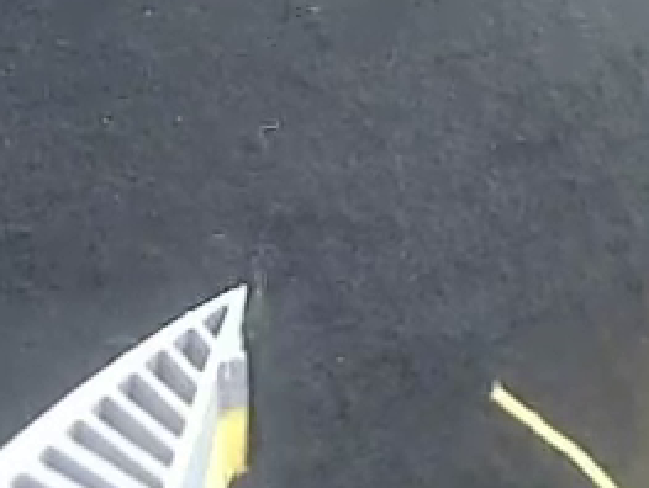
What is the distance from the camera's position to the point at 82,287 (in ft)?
0.744

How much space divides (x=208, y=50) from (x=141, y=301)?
2.58 inches

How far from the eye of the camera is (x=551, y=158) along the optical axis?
28.0 centimetres

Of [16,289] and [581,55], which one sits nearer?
[16,289]

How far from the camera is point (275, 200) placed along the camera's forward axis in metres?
0.249

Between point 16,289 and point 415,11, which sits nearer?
point 16,289

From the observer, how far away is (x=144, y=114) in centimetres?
24.8

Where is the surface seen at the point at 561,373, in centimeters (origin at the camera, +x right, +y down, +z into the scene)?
(5.3, 2.9, 25.3)

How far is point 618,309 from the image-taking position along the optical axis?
266 mm

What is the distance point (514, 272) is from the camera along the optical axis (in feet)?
0.856

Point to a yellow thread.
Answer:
(588,469)

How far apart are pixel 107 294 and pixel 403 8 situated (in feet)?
0.365

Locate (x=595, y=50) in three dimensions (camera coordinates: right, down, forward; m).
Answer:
(0.075, -0.053, 0.302)

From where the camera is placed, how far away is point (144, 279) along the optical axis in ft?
0.759

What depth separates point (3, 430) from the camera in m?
0.211

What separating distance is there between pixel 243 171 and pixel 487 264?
0.199ft
